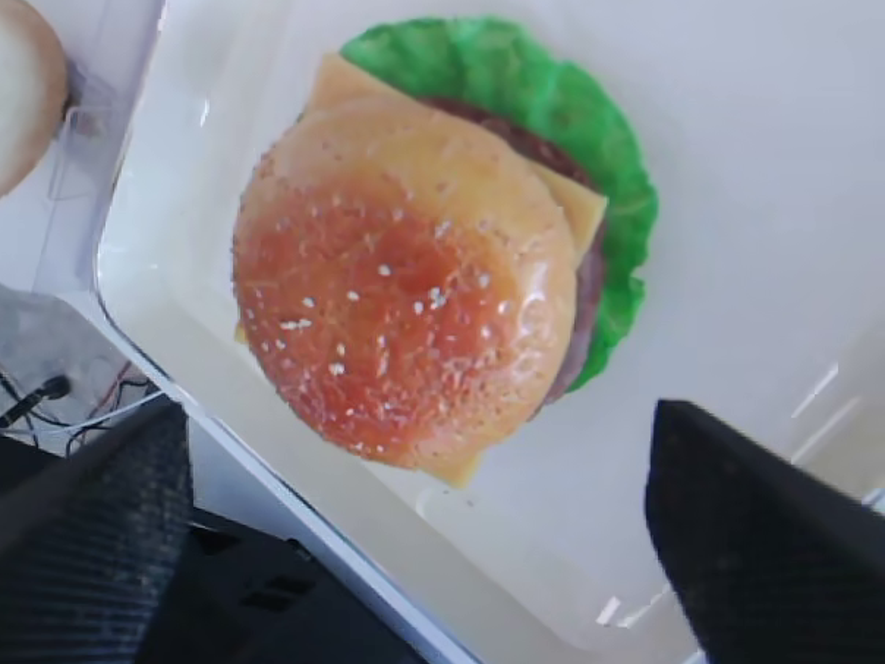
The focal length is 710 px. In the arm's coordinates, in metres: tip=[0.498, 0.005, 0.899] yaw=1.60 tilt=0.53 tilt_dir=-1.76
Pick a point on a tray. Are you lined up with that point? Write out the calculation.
Tray: at (746, 82)
Going straight down, the gripper lands at: (513, 370)
Gap right in the image: about 0.032 m
Gap up in the image: about 0.063 m
Image right, in the arm's axes = (cos(yaw), sin(yaw)) = (cos(1.60), sin(1.60)) = (-0.029, 1.000)
Image up, in the arm's axes = (-sin(yaw), cos(yaw)) = (-1.000, -0.029)
Move = gap right * image right + gap up * image up = 0.032 * (-0.029, 1.000) + 0.063 * (-1.000, -0.029) = (-0.064, 0.030) m
Target = tip + move = (0.498, 0.005) + (-0.064, 0.030) = (0.434, 0.035) m
Length of the move = sqrt((-0.064)^2 + 0.030^2) = 0.071 m
Lined up (within 0.02 m)? 0.071 >= 0.02, so no
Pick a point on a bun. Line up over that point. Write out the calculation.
Bun: at (8, 66)
Going straight down, the gripper lands at: (513, 370)
Gap right in the image: about -0.221 m
Gap up in the image: about 0.067 m
Image right, in the arm's axes = (cos(yaw), sin(yaw)) = (cos(1.60), sin(1.60)) = (-0.029, 1.000)
Image up, in the arm's axes = (-sin(yaw), cos(yaw)) = (-1.000, -0.029)
Move = gap right * image right + gap up * image up = -0.221 * (-0.029, 1.000) + 0.067 * (-1.000, -0.029) = (-0.061, -0.223) m
Target = tip + move = (0.498, 0.005) + (-0.061, -0.223) = (0.437, -0.218) m
Length of the move = sqrt((-0.061)^2 + (-0.223)^2) = 0.231 m
Lined up before moving (within 0.02 m)? 0.231 >= 0.02, so no
